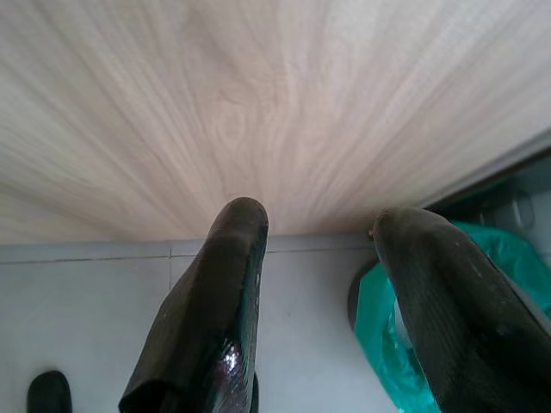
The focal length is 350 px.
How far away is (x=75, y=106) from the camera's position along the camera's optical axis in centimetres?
18.6

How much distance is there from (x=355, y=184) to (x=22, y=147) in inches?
11.46

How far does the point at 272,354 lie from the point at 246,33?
632mm

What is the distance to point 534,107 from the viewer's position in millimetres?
216

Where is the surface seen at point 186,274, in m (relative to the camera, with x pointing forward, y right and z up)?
(0.066, -0.017, -0.014)

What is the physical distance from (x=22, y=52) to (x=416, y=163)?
0.28m

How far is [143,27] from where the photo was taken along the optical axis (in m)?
0.13

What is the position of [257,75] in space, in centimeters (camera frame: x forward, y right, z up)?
(16.8, -0.9, 6.1)

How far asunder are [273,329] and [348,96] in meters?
0.57

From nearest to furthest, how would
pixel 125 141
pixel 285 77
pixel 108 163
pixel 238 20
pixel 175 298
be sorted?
pixel 175 298 → pixel 238 20 → pixel 285 77 → pixel 125 141 → pixel 108 163

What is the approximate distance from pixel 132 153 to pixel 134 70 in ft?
0.36

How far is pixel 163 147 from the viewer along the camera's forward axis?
249mm

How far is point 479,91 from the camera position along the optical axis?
19.4 centimetres

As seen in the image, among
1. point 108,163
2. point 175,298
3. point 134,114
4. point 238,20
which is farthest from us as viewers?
point 108,163

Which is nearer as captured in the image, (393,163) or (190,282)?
(190,282)

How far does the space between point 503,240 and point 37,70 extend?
0.52 meters

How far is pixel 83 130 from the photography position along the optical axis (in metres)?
0.21

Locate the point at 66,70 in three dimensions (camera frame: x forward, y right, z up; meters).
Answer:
(0.156, -0.094, 0.058)

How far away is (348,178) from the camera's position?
0.35 metres

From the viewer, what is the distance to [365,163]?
0.30 meters

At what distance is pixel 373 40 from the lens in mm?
148

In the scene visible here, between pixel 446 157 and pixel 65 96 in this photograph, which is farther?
pixel 446 157

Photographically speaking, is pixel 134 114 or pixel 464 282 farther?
pixel 134 114
